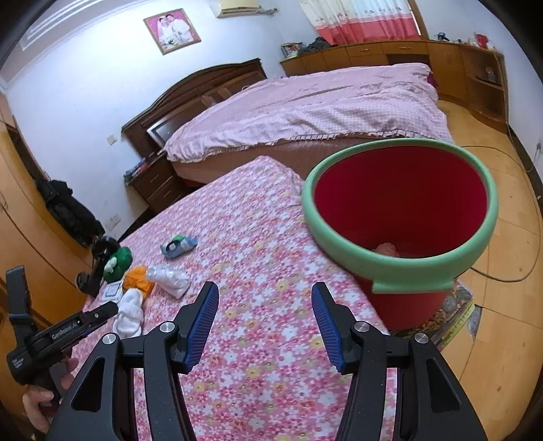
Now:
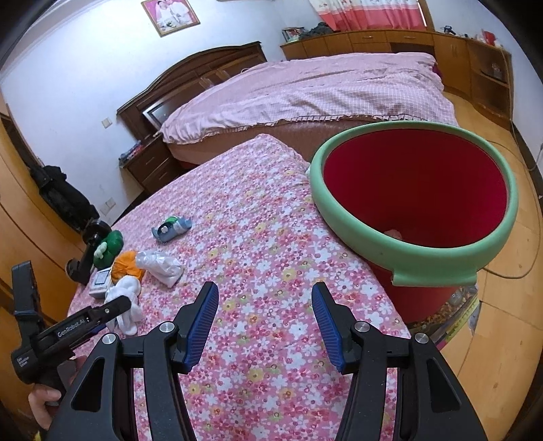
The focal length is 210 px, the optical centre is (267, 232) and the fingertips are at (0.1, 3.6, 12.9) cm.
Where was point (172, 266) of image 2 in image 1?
[179, 280]
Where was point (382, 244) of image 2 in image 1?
[362, 258]
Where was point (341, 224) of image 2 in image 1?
[327, 241]
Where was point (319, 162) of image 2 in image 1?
[310, 184]
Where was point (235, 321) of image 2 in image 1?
[236, 326]
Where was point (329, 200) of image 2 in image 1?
[317, 221]
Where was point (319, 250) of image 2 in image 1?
[308, 264]
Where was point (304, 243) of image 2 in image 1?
[295, 258]
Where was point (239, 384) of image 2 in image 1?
[239, 380]
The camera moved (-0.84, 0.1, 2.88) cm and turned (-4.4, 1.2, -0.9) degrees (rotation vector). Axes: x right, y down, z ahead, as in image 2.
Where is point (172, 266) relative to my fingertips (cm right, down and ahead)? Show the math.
Same point in image 1: (179, 280)
Lens distortion: small
With the camera's turn undone = (179, 280) rotated by (4.4, -1.2, 0.9) degrees = (174, 262)
Disparity in y = 262 − 266 = -4 px, too small to triangulate
Depth ≈ 22.0 cm
Right of the camera ≈ -10.9 cm
Down from the camera ≈ 4.0 cm
From the fingertips = (right, down, depth) − fingertips = (-10.9, 4.0, 22.0) − (0.1, 3.6, 12.9) = (-11.0, 0.4, 9.1) cm
Between the fingers? no
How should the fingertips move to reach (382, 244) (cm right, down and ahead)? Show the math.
Same point in image 1: (362, 258)
Lens distortion: too large to triangulate
Depth ≈ 13.5 cm
Right of the camera ≈ 8.4 cm
Down from the camera ≈ 0.9 cm
From the fingertips = (right, down, depth) − fingertips = (8.4, 0.9, 13.5) − (0.1, 3.6, 12.9) = (8.3, -2.7, 0.6) cm
Between the fingers? no
